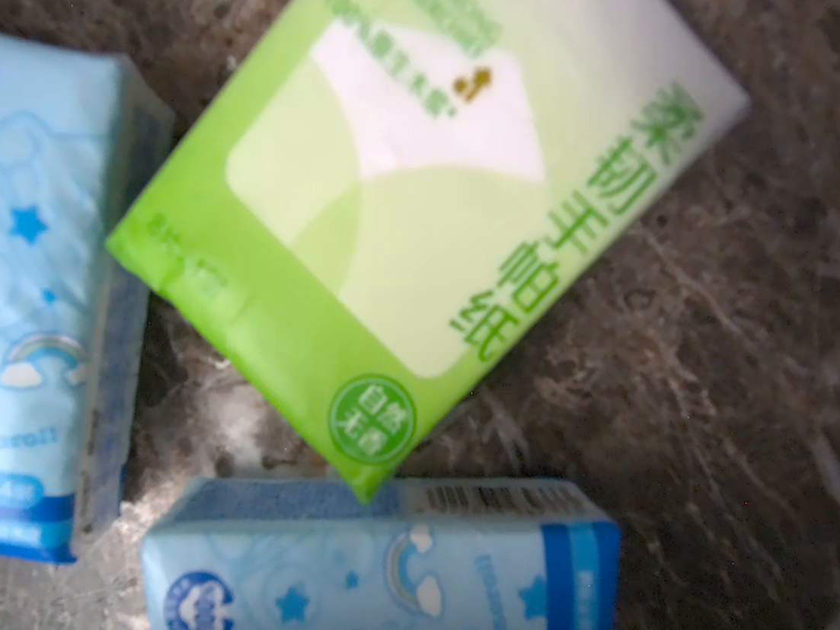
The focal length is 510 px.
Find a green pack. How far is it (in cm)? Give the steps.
Location: (477, 93)
Endpoints: (281, 16), (563, 291)
Apparent size = √((563 − 281)² + (291 − 16)²) = 394 px
Real size ≈ 5.0 cm
Distance = focal length × real size / apparent size = 510 × 5.0 / 394 = 6.5 cm
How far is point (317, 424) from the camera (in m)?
0.072
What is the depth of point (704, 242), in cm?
9.4
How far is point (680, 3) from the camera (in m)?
0.089
